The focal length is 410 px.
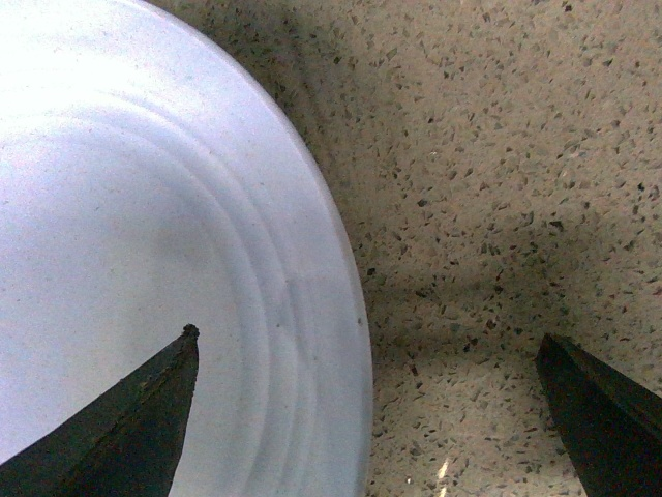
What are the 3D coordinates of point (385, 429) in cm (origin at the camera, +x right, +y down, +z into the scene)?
(1.5, 4.8, 11.3)

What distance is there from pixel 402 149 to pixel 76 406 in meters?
0.120

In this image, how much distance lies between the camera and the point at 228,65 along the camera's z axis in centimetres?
10.7

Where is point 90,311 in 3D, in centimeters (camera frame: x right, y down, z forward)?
(-7.0, 1.7, 11.9)

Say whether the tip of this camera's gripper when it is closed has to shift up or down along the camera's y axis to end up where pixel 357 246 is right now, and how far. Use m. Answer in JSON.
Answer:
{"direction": "up", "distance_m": 0.024}

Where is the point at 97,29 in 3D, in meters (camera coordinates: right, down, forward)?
(-0.065, -0.062, 0.113)

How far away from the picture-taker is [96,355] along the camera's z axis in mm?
117

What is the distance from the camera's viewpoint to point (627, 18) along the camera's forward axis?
0.119 metres

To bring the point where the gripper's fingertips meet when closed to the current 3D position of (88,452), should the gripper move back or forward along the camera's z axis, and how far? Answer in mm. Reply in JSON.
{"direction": "back", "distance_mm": 38}

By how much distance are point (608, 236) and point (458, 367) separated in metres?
0.055

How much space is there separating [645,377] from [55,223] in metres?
0.172

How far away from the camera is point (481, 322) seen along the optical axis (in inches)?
4.46

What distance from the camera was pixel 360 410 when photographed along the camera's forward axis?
9.1cm

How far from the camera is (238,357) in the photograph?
0.368 feet

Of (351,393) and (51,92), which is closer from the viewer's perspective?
(351,393)

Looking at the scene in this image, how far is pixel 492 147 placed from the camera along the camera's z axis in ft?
0.389

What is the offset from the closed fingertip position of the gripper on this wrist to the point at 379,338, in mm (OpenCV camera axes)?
(5, 1, 15)

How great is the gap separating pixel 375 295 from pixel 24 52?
12.4cm

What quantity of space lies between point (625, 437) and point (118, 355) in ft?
0.400

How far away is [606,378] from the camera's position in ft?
0.266

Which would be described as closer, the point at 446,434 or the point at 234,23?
the point at 446,434

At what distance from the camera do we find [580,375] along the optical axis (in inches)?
3.32

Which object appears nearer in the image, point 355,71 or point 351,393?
point 351,393

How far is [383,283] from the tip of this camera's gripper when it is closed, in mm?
23

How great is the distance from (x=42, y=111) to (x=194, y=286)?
0.072 metres
